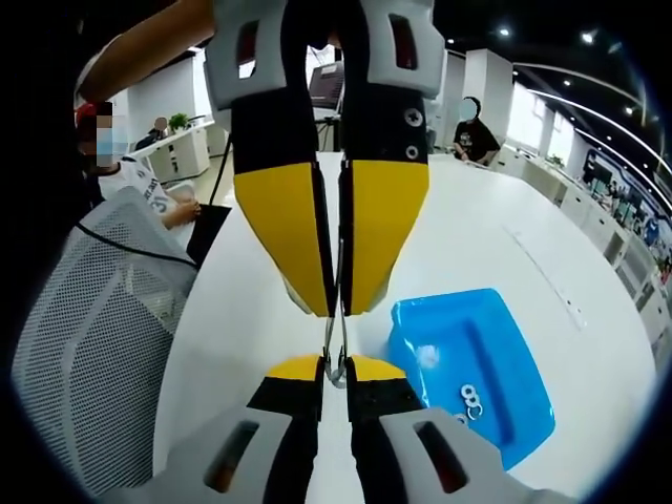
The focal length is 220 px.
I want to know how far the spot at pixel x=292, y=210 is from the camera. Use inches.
2.1 inches.
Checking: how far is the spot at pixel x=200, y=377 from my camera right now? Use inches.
6.2 inches.
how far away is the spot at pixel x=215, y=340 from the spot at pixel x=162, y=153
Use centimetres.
392.7 centimetres.
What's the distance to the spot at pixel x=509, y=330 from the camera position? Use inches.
6.1 inches.
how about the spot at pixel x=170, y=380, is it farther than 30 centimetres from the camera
No.
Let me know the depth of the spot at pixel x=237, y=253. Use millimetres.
297 millimetres.
